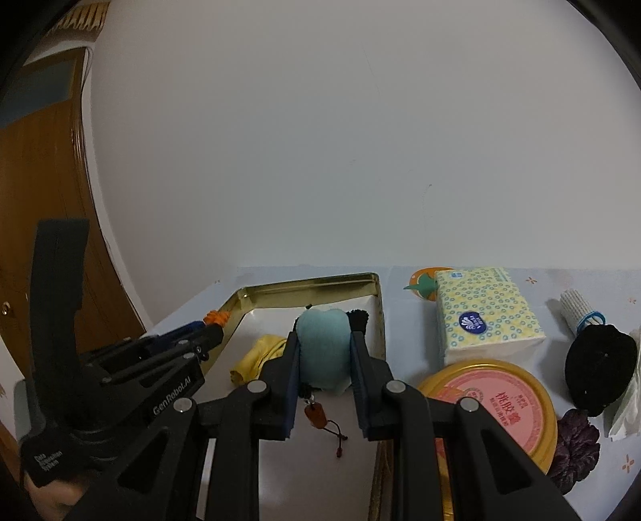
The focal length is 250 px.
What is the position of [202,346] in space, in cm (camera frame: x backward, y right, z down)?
(-14.5, -8.0, 4.8)

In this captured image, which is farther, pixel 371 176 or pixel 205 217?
pixel 205 217

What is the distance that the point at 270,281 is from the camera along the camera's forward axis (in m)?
0.454

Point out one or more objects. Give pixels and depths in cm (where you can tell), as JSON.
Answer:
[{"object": "black pouch", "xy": [601, 369]}, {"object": "wooden door", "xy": [36, 200]}, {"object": "pink lid", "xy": [493, 405], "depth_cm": 9.9}, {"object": "yellow cloth", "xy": [257, 359]}, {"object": "yellow-patterned tissue pack", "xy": [485, 321], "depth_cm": 16.2}, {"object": "blue band", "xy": [583, 321]}]

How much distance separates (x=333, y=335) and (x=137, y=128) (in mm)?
795

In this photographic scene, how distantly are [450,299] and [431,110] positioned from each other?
252 millimetres

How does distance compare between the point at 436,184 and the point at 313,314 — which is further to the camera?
the point at 436,184

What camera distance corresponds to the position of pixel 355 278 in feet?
0.969

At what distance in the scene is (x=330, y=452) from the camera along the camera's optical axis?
141 mm

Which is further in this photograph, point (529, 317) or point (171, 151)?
point (171, 151)

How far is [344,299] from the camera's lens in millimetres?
309

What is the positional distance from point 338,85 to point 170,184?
1.622 feet

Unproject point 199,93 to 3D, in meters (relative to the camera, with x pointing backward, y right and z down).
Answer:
(-0.362, -0.255, -0.377)

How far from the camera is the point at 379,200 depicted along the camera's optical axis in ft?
1.170

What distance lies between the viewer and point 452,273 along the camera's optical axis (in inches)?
9.32

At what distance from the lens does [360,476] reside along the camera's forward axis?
0.391 ft

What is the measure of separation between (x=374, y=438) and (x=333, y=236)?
380 mm

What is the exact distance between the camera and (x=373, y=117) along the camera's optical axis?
0.963 feet
